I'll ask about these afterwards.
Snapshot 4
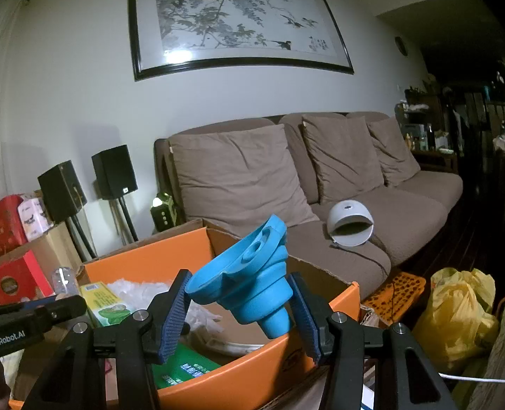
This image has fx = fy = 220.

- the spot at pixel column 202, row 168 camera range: 84.6 centimeters.
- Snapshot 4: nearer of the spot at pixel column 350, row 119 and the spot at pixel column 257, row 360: The spot at pixel column 257, row 360.
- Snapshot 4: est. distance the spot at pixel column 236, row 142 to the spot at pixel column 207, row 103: 37.3 centimeters.
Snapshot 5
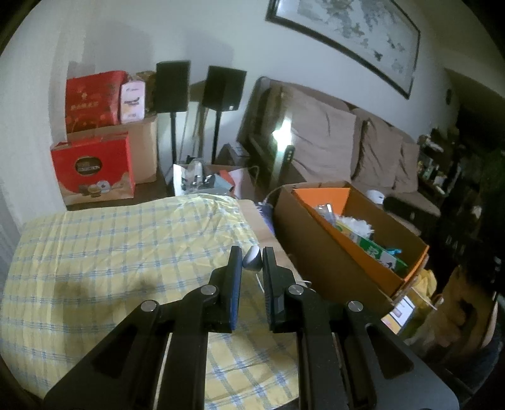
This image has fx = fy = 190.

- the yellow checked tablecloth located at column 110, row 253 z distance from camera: 26.2 centimeters.
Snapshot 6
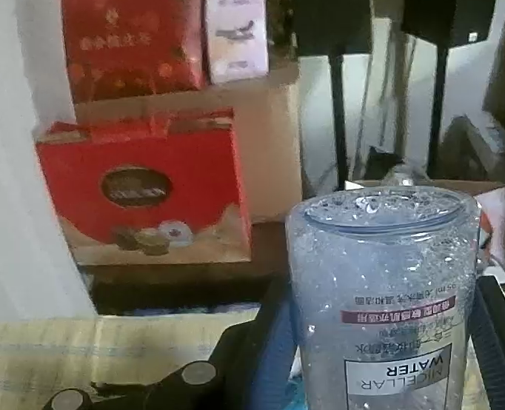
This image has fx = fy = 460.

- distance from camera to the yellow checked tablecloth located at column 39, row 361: 39.1 centimeters.
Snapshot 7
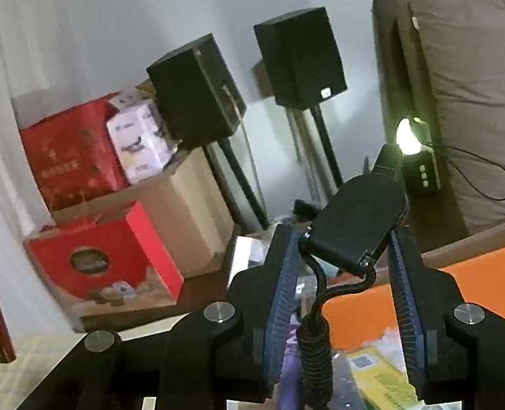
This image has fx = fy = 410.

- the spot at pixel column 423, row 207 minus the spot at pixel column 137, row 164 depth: -31.8 centimeters.
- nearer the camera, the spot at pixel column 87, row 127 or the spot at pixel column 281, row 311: The spot at pixel column 281, row 311.
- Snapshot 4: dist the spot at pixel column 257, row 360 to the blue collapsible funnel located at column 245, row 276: 4.3 centimeters.
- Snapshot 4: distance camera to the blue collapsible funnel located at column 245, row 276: 8.1 centimeters.
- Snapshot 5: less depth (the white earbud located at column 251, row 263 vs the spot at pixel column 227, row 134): The white earbud located at column 251, row 263.
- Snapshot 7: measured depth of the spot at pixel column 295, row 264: 11.4 centimeters.
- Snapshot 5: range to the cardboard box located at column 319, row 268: 33.9 centimeters.
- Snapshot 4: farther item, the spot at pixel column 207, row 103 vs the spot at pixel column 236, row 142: The spot at pixel column 207, row 103.
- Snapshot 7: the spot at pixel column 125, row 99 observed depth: 93.7 centimeters.
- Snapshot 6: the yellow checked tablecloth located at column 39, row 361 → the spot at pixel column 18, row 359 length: 2.8 centimeters.
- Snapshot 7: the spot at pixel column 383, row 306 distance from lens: 38.1 centimeters.
